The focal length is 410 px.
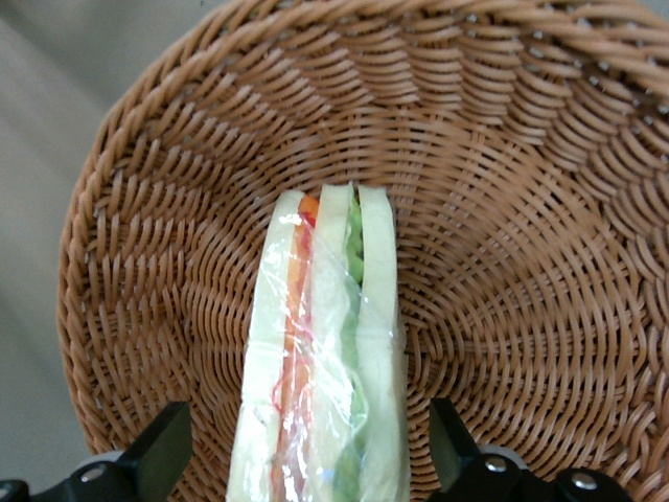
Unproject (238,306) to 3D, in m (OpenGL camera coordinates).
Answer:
(-0.051, -0.026, -0.209)

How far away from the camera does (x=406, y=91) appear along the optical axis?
0.530 ft

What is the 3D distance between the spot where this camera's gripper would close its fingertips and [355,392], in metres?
0.048

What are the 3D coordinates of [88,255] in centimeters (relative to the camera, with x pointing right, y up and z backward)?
(-11.1, 0.1, -18.0)

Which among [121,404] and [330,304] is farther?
[121,404]

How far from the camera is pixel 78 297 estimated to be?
183 mm

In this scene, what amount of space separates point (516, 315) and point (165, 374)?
0.181 metres

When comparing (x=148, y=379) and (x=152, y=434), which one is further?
(x=148, y=379)

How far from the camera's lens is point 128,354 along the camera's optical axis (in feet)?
0.674

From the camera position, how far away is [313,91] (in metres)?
0.164

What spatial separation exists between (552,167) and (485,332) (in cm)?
7.6

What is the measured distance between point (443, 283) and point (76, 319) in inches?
6.65

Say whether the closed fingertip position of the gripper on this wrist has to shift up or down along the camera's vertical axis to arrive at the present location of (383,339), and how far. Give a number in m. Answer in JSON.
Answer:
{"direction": "up", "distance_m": 0.026}

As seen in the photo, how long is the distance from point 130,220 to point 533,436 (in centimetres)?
20.9

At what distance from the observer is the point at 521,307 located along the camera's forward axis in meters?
0.177

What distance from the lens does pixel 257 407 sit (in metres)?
0.123

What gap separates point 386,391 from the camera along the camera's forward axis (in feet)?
0.406

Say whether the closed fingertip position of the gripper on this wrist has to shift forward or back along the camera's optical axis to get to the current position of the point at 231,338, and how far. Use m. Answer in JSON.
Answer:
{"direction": "forward", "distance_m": 0.050}

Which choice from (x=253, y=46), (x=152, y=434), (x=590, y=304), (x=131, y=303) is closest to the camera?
(x=152, y=434)

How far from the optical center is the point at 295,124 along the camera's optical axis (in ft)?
0.592

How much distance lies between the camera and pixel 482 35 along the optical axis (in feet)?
0.421

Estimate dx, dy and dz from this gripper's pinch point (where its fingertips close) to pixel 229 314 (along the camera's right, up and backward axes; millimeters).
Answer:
(-44, 23, -48)

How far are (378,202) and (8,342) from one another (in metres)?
0.284

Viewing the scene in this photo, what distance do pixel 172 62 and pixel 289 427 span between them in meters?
0.133

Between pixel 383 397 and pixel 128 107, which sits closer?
pixel 383 397

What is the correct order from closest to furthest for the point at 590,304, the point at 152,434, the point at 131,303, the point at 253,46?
the point at 152,434 → the point at 253,46 → the point at 590,304 → the point at 131,303

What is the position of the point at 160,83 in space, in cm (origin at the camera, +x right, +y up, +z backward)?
(-6.7, 6.6, -15.2)
